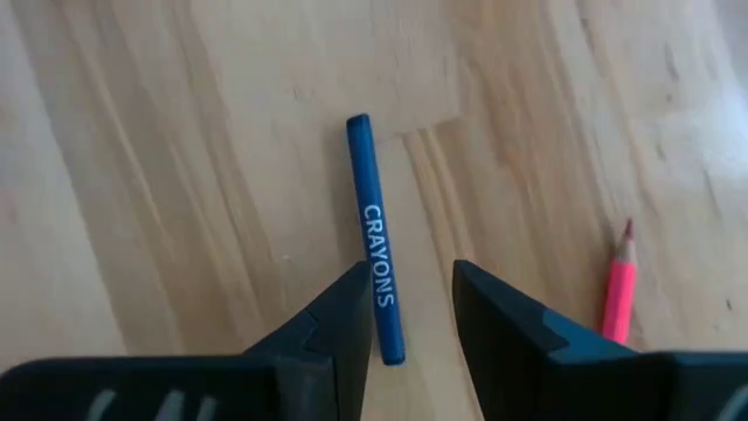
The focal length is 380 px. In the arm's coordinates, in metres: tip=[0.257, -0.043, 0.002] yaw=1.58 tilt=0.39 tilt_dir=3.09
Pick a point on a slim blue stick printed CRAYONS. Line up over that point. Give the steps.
Slim blue stick printed CRAYONS: pixel (374, 237)
Where the gripper would land: (412, 269)
Offset right in the image ≈ -0.013 m
Offset up in the image ≈ 0.011 m
Image right, in the arm's axes = (cos(yaw), sin(yaw)) = (cos(1.58), sin(1.58)) = (-0.009, 1.000)
Image up, in the arm's axes = (-sin(yaw), cos(yaw)) = (-1.000, -0.009)
Move = offset right * image right + offset up * image up = -0.013 * (-0.009, 1.000) + 0.011 * (-1.000, -0.009) = (-0.011, -0.013) m
Target = tip + move = (0.257, -0.043) + (-0.011, -0.013) = (0.246, -0.056) m
Distance to move = sqrt((-0.011)^2 + (-0.013)^2) = 0.017 m
Already lined up (within 0.02 m)? 0.017 < 0.02, so yes
